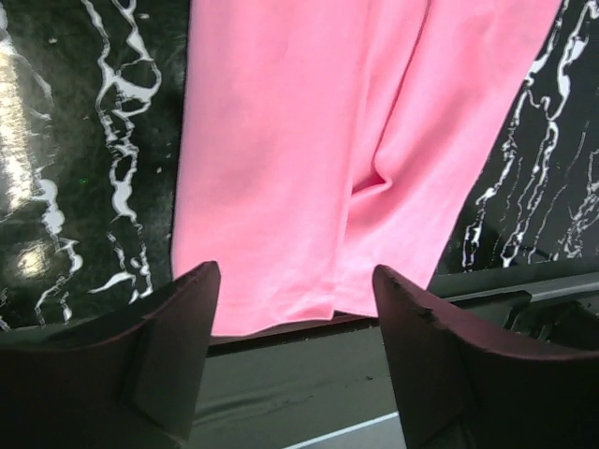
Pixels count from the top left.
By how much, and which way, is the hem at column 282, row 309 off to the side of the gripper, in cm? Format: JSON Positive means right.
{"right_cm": -1}
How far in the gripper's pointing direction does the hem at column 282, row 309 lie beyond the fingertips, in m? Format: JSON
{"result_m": 0.03}
